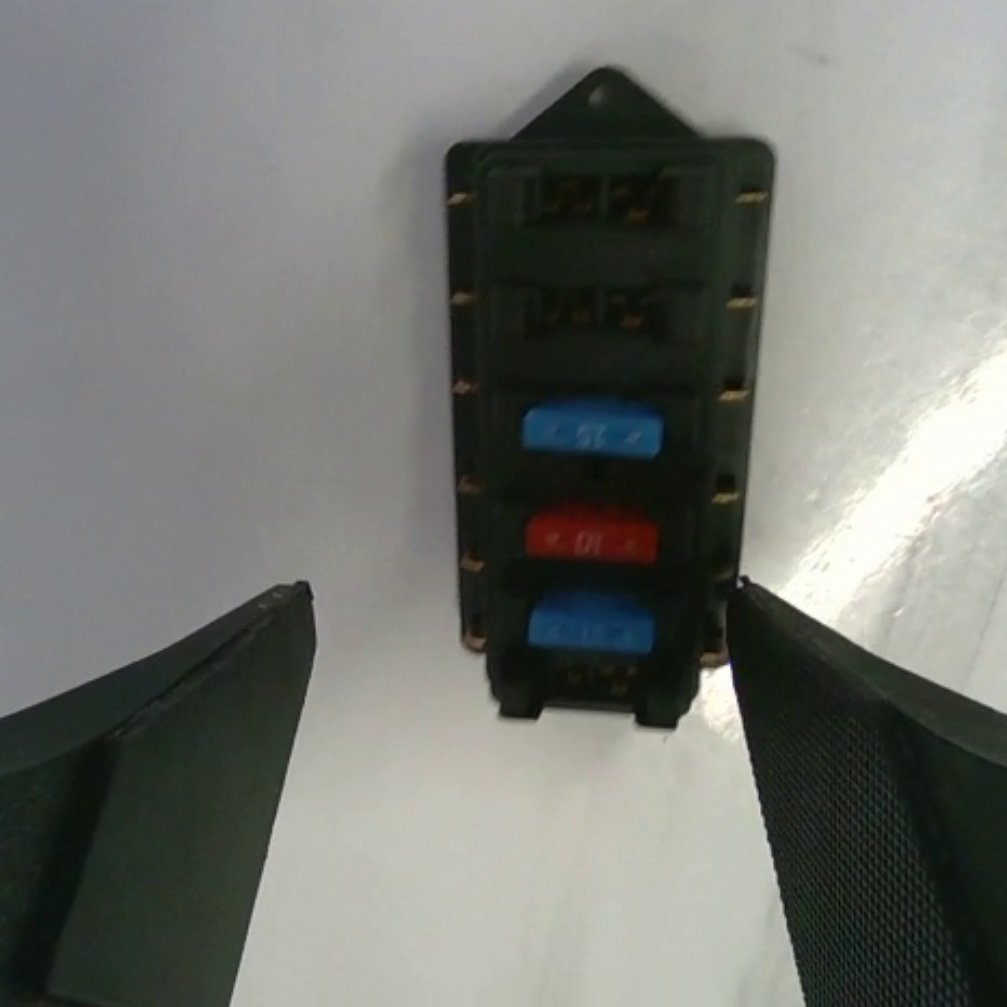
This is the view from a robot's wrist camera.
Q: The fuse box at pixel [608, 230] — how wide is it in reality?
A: 49 mm
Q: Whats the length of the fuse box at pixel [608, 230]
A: 106 mm
